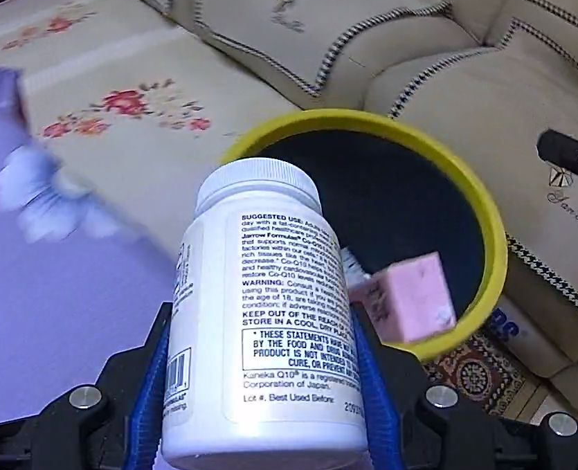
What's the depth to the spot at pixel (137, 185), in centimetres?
92

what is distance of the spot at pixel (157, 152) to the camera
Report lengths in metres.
0.99

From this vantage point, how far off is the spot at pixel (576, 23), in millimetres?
858

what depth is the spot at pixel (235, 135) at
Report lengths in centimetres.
105

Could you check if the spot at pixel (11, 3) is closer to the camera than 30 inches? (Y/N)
N

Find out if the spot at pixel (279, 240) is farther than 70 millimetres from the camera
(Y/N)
Y

